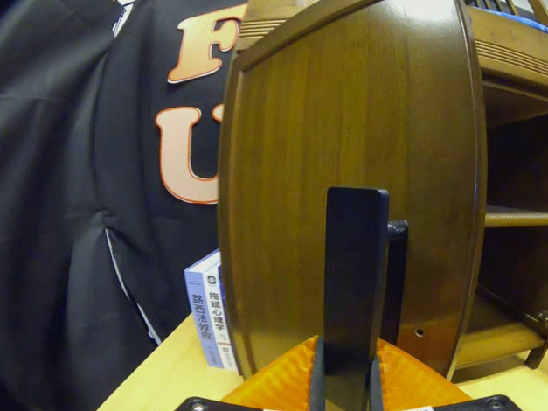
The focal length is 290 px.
Question: Let me check the distance from the shoe cabinet seen at (530, 73) to the point at (359, 303).
Answer: 17.2 inches

Question: Estimate the extra distance from the camera to the point at (167, 112) compared with the point at (359, 303).
Answer: 25.5 inches

Question: Depth of the shoe cabinet seen at (530, 73) from the viewer?
Answer: 9.0 inches

Question: Determine the distance from the point at (213, 103) to the point at (486, 10).
Answer: 26.3 inches

Question: Can you measure the point at (458, 319) to the point at (367, 318)?
Answer: 2.1 inches

Question: Is the camera more than 2 inches away from the point at (367, 318)? Reply YES or NO.
Answer: YES

Question: What's the depth of the point at (486, 10) in this frame?
Answer: 9.4 inches

Question: What's the extra depth of the point at (213, 103) beyond the point at (458, 319)?
Answer: 23.5 inches

